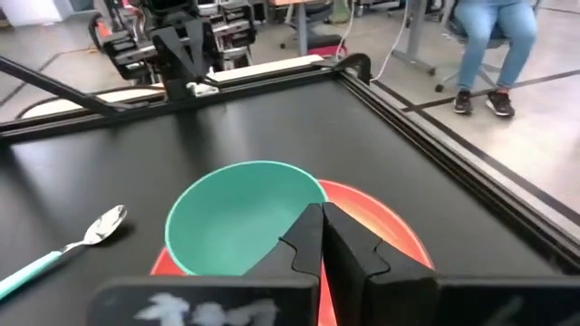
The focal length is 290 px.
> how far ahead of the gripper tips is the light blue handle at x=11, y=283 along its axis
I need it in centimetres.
I'd say 14.6 cm.
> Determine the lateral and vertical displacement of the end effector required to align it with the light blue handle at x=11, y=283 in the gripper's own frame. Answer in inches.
Move 12.1 in to the left and 6.7 in down.
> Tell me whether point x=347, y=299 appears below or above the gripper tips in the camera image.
Point x=347, y=299 appears below the gripper tips in the camera image.
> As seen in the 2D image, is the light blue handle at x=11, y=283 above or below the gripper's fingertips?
The light blue handle at x=11, y=283 appears below the gripper's fingertips in the 2D image.
